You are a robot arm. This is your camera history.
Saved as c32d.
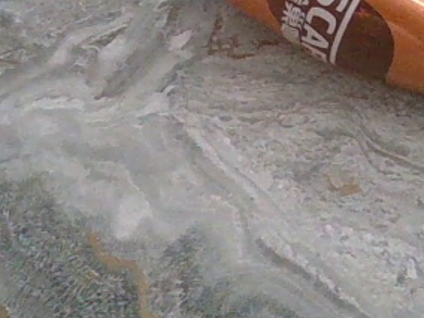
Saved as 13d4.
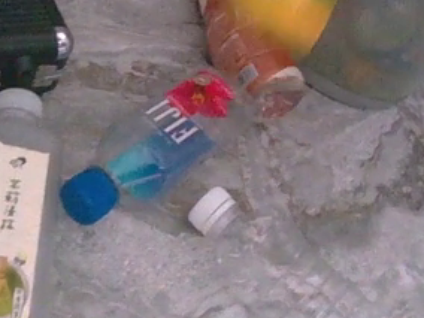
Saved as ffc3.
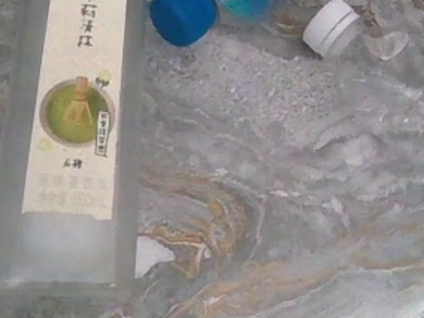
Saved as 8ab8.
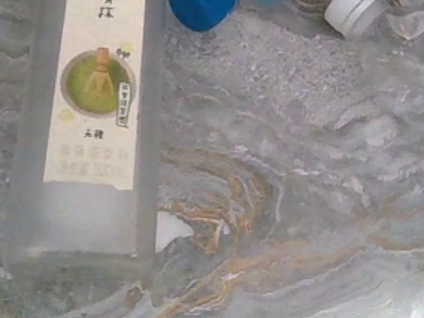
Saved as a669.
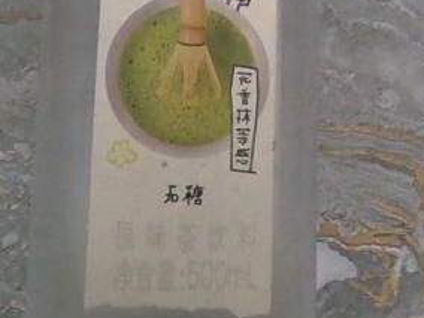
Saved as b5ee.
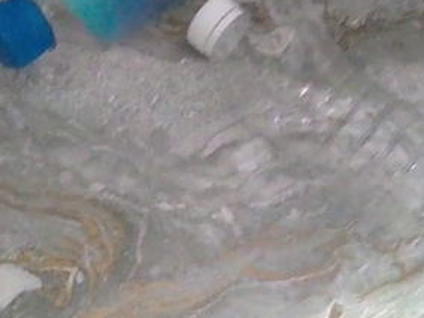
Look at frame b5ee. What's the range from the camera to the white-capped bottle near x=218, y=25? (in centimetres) 30.3 cm
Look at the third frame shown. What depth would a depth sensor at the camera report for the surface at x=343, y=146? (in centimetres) 32.9 cm
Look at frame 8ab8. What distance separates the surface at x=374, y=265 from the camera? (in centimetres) 29.9 cm
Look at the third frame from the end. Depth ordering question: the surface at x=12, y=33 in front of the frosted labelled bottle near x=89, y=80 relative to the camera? no
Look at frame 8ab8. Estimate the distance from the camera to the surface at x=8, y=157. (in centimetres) 27.4 cm
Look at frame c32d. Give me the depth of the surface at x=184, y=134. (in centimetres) 19.7 cm
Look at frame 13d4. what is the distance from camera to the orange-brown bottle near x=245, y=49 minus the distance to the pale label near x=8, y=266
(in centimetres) 17.7 cm
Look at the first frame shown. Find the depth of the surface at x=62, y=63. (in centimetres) 22.1 cm
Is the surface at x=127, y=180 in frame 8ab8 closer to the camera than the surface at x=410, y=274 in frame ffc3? yes
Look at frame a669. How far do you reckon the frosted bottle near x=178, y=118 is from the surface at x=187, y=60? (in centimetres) 1.1 cm
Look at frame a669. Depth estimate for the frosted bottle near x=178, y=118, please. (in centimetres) 10.5 cm
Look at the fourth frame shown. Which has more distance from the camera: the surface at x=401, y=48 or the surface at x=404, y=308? the surface at x=401, y=48
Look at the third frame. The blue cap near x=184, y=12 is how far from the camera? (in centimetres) 28.4 cm
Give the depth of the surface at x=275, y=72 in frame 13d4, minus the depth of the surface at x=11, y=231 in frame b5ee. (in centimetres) 18.9 cm
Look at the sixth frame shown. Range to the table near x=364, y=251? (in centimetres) 30.8 cm
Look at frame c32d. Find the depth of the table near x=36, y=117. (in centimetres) 20.7 cm
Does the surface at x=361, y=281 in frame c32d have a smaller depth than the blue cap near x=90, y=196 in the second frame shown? yes
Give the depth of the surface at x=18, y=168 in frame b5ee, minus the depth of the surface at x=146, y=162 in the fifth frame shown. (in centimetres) 17.2 cm
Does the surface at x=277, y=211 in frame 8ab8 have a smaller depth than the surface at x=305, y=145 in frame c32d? no
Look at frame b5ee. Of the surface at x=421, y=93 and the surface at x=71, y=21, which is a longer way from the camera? the surface at x=421, y=93
